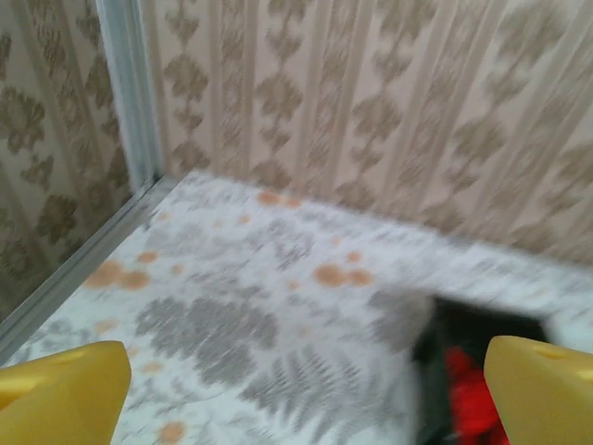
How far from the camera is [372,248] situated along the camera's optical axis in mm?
533

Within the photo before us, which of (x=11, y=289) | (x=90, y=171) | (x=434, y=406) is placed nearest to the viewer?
(x=434, y=406)

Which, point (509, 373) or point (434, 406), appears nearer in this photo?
point (509, 373)

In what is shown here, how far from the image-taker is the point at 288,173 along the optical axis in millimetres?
591

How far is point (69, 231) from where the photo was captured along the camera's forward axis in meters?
0.502

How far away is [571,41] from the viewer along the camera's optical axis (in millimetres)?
401

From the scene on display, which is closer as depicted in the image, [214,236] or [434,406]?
[434,406]

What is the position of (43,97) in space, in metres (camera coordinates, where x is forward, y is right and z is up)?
(0.410, -0.295, 0.144)

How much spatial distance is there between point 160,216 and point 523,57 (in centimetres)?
51.5

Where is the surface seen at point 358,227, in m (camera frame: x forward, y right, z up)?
(0.565, 0.091, -0.007)

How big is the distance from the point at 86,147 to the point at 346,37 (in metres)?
0.380

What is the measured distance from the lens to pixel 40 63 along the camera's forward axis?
15.65 inches

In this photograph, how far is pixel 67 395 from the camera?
2.80 inches

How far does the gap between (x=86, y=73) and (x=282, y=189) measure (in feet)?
1.048

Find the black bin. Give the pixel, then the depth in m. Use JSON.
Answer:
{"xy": [434, 346], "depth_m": 0.342}

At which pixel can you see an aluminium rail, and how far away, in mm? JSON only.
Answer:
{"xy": [125, 93], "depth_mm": 525}

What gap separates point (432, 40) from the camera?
431 mm

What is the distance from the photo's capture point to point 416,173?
539 millimetres

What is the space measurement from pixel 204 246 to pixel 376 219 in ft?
0.904
